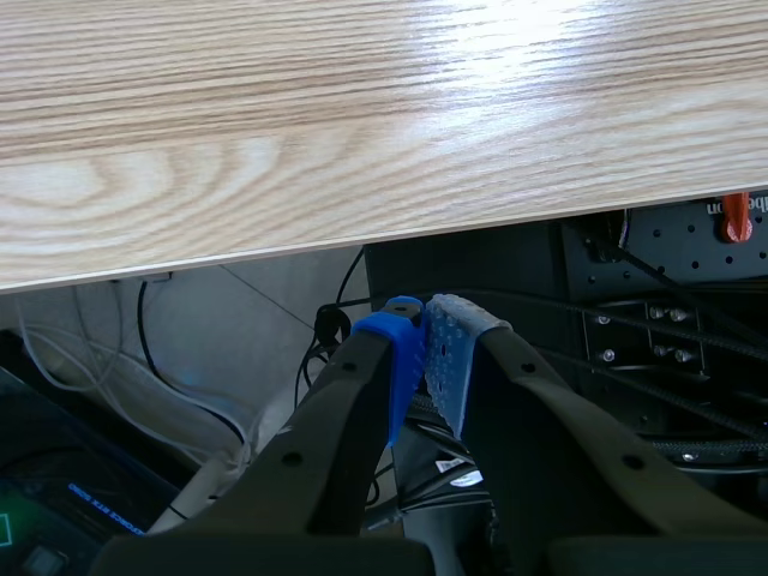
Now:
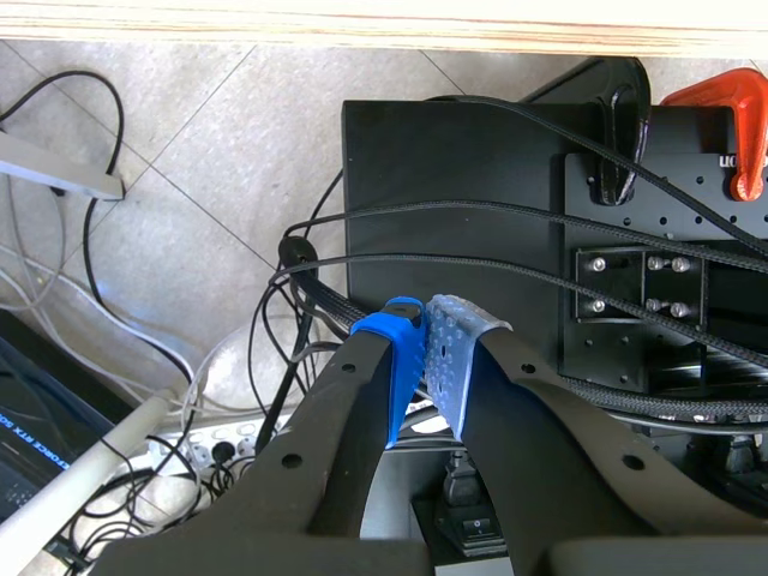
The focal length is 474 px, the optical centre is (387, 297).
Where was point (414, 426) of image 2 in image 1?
[452, 482]
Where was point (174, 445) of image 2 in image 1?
hidden
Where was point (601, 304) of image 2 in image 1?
[611, 353]
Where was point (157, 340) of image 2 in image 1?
[210, 405]
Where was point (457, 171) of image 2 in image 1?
[465, 249]
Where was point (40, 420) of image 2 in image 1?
[114, 494]
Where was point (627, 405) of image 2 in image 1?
hidden
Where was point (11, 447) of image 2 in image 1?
[92, 519]
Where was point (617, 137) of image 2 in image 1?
hidden
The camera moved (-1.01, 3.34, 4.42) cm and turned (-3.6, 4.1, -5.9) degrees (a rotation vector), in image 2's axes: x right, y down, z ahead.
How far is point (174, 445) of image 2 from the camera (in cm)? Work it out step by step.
Same point in image 1: hidden, so can't triangulate
Depth ≈ 79.4 cm
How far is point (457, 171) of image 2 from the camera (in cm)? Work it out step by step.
Same point in image 1: (465, 249)
Lens distortion: small
Without the rotation = (465, 249) rotated by (3.6, -4.1, 5.9) degrees = (437, 226)
Disparity in y = 226 - 171 = 55 px
Pixels from centre = 226 - 297 = -71 px
Depth = (focal length × move down - pixels from centre × move ahead) / disparity = (474 × 3.34 - (-71) × 4.42) / 55 = (1583.16 - (-313.82)) / 55 = 1896.98 / 55 = 34.5 cm
